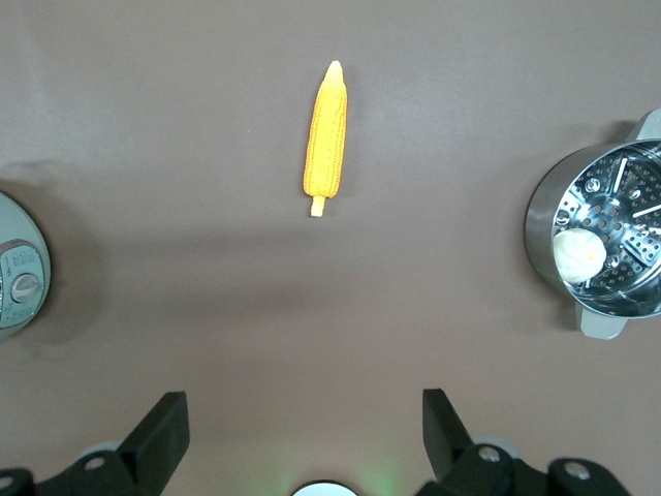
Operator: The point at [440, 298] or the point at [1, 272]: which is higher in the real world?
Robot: the point at [1, 272]
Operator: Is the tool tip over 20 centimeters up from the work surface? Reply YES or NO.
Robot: YES
